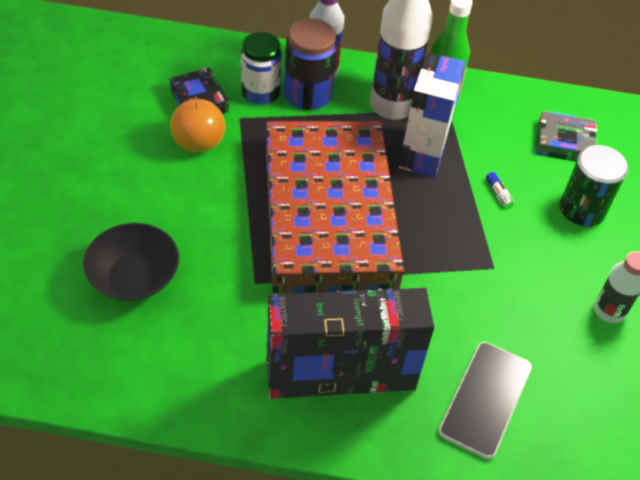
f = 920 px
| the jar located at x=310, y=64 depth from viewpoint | 1.4 meters |
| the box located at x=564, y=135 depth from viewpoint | 1.5 meters |
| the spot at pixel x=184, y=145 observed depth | 1.4 meters |
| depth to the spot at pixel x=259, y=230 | 1.4 meters |
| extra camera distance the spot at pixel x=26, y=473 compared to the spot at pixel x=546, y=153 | 0.6 meters |
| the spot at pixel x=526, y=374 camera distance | 1.2 meters |
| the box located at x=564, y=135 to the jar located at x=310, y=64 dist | 0.4 meters |
